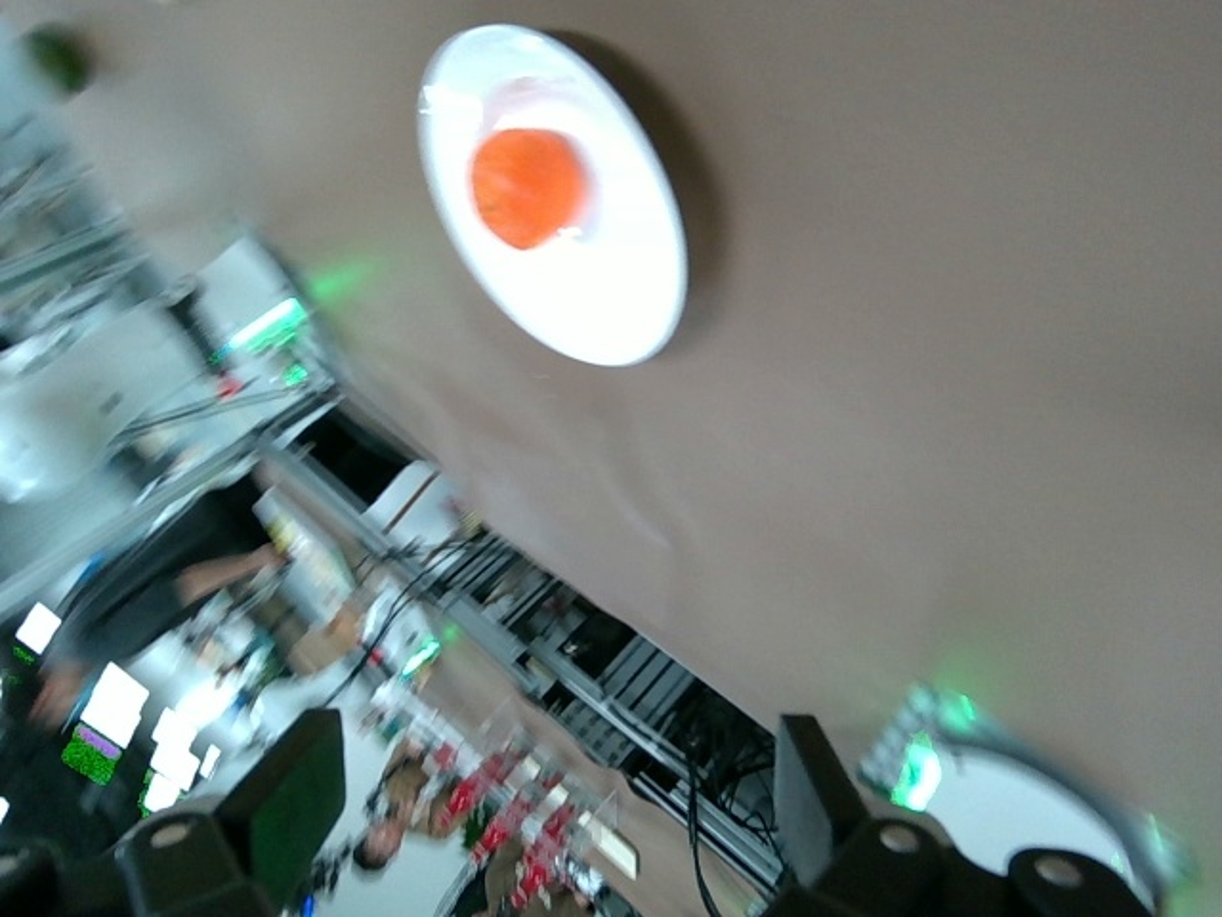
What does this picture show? A tilted view from a gripper camera shows a white plate with a round orange item on a tan surface, with a cluttered workspace and people in the background.
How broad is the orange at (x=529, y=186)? Approximately 72mm
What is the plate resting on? The plate is resting on a tan surface.
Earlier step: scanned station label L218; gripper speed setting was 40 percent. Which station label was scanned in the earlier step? The station label scanned was L218.
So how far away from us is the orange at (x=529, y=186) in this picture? Approximately 443mm
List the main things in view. Plate, orange item, tan surface, gripper jaws, people, metal frames, green lights
